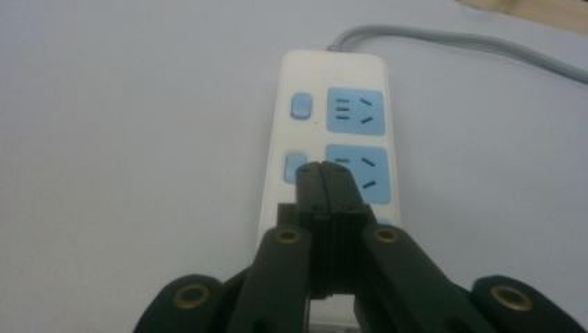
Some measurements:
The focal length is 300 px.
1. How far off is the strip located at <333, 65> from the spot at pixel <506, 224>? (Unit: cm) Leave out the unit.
14.8
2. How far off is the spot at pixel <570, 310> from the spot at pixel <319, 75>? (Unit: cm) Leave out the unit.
19.4
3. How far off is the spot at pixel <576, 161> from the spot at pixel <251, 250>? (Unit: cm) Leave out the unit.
22.7
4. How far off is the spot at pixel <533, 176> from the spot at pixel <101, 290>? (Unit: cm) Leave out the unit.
27.3
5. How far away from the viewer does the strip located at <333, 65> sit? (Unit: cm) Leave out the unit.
20.3
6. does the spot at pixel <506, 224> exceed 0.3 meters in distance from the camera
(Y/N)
N.
